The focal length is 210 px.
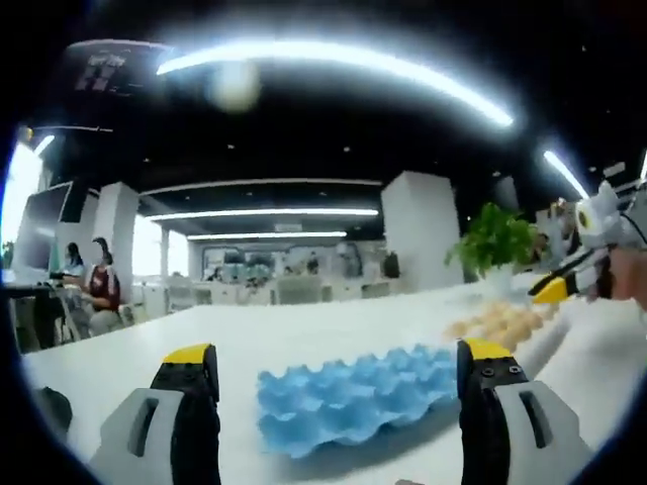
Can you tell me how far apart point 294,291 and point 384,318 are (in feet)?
4.90

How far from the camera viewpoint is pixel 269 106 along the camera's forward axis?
2.06 meters

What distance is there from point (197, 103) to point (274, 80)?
0.92 meters

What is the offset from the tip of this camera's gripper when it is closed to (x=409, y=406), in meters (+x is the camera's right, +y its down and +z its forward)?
(0.070, 0.093, 0.018)

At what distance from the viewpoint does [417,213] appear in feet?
10.99

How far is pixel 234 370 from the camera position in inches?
10.78

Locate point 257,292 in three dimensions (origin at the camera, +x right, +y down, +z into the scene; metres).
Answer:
(-0.945, 0.579, 2.485)

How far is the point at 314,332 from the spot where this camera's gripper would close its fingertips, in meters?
0.44

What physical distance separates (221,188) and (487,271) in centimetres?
446.2

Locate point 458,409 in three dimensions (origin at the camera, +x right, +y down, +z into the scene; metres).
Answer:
(0.125, 0.165, 0.140)

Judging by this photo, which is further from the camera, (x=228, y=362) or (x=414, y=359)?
(x=228, y=362)

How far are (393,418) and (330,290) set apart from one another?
2676 mm

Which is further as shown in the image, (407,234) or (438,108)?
(407,234)

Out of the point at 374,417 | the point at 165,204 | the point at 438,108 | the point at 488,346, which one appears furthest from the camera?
the point at 165,204

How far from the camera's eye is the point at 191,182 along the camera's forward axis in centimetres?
326.3

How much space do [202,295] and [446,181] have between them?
173.47 inches

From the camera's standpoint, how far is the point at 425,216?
335.6 cm

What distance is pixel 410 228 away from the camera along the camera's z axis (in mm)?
3422

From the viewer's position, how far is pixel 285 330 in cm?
54.3

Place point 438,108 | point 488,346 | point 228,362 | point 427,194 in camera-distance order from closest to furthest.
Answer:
point 488,346, point 228,362, point 438,108, point 427,194

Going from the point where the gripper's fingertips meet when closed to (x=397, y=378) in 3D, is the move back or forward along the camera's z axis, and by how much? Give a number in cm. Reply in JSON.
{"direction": "forward", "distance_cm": 5.5}

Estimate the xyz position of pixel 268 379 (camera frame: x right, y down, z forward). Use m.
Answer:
(-0.078, 0.158, 0.209)

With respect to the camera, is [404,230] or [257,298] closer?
[257,298]

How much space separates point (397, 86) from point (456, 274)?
3.02 m

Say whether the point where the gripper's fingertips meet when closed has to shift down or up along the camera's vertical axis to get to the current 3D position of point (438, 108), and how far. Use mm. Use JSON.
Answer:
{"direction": "up", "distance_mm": 1845}

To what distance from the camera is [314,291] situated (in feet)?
6.73

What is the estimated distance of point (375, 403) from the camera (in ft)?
0.51
